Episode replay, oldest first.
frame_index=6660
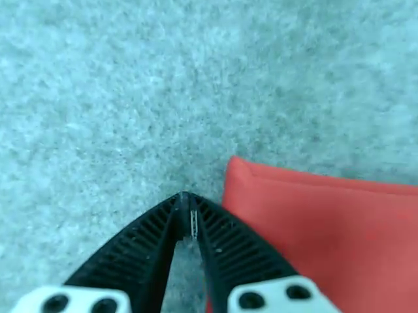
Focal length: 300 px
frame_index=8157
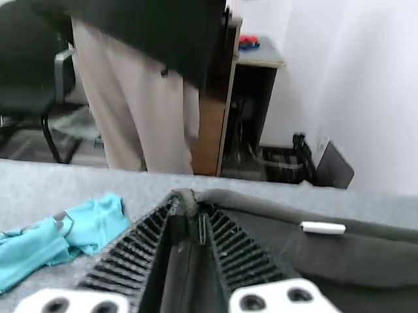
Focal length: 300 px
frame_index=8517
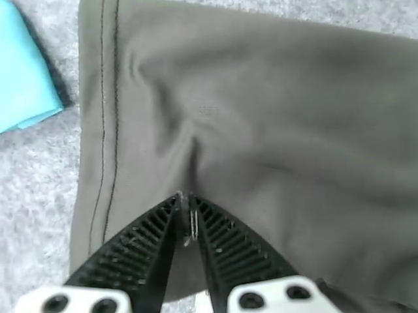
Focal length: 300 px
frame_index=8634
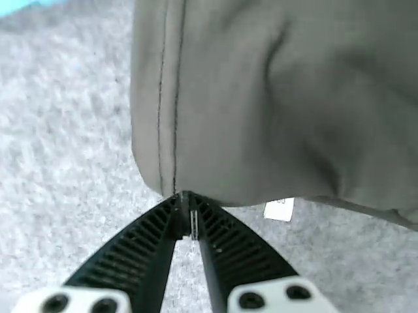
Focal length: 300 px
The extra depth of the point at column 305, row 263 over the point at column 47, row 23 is 6.2cm.
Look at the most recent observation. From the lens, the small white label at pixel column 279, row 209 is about 16.5cm away.
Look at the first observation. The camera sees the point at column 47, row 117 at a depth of 10.9cm.
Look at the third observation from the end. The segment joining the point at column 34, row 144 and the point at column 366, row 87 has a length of 186.0cm.
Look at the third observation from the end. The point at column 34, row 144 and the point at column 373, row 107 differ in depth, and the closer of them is the point at column 373, row 107.
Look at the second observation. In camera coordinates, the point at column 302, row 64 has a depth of 142.1cm.
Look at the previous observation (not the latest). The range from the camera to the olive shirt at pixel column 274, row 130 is 15.3cm.
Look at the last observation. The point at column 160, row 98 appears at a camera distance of 12.6cm.
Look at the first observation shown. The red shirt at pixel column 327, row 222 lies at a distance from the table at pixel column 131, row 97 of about 9.3cm.
